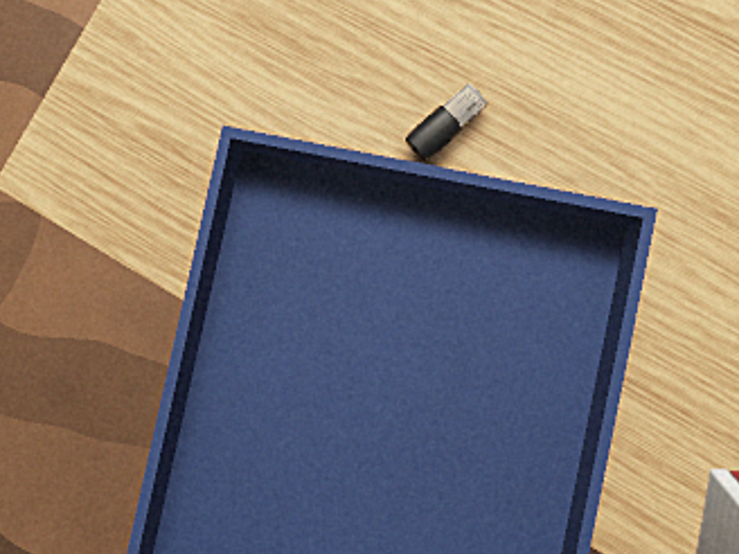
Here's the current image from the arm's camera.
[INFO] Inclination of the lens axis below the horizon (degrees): 86
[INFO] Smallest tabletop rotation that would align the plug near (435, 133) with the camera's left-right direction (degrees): 41
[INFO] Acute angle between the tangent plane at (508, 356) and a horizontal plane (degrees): 0
